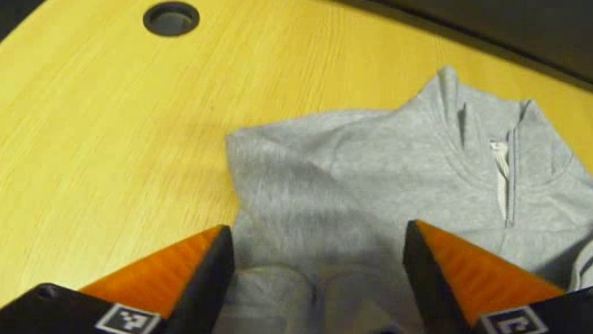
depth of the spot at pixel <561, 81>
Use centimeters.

40.0 centimetres

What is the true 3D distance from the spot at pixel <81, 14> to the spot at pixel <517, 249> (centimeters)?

49.5 centimetres

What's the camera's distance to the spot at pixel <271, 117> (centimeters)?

31.1 centimetres

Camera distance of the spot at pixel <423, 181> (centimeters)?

27.9 centimetres

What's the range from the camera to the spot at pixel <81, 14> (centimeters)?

30.9 centimetres

